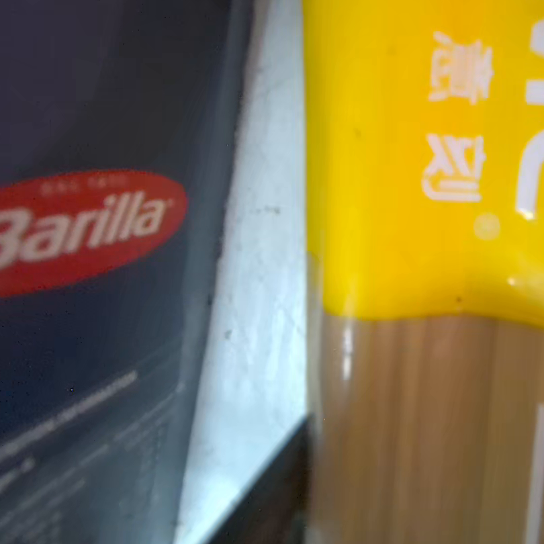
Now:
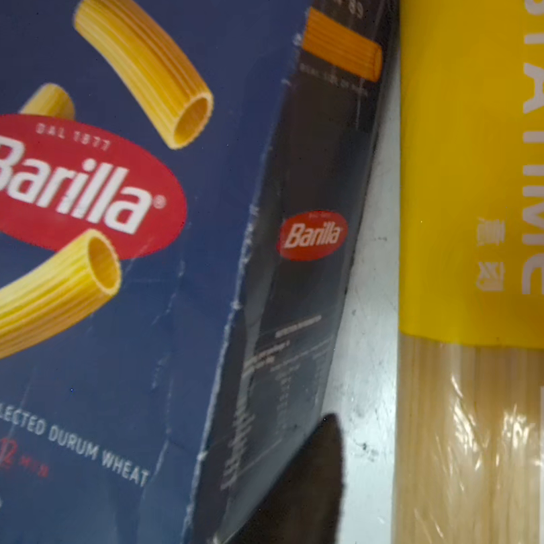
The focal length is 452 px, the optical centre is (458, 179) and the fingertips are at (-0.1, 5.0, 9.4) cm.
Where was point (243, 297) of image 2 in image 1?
out of view
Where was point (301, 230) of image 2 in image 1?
[20, 226]
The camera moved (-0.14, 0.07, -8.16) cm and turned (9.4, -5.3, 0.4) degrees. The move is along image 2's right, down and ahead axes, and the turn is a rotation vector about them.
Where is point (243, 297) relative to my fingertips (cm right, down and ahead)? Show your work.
In image 1: out of view, so can't triangulate
Depth by eye: about 12.2 cm
Right of the camera: about -5.8 cm
Down from the camera: about 3.0 cm
From the fingertips = (right, down, depth) - fingertips = (-5.8, 3.0, 12.2) - (-0.1, 5.0, 9.4) = (-5.7, -2.0, 2.8) cm
Is that point where the fingertips would close? no
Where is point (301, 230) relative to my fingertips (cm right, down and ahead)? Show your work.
In image 1: (20, 226)
Lens distortion: small
With the camera's turn undone = (20, 226) rotated by (-9.4, 5.3, -0.4) degrees = (84, 299)
Shift in x = 84 - 301 = -217 px
Pixels from centre = 84 - 458 = -374 px
Depth = (focal length * move right - pixels from centre * move ahead) / shift = (452 * (-0.14) - (-374) * (-8.16)) / (-217) = (-63.28 - 3051.84) / (-217) = -3115.12 / (-217) = 14.4 cm
Right of the camera = (x - centre x) * depth / focal length = (301 - 458) * 14.4 / 452 = -5.0 cm
Down from the camera = (y - centre y) * depth / focal length = (230 - 179) * 14.4 / 452 = 1.6 cm
From the fingertips = (right, down, depth) - fingertips = (-5.0, 1.6, 14.4) - (-0.1, 5.0, 9.4) = (-4.9, -3.4, 5.0) cm
Is that point where the fingertips would close? no
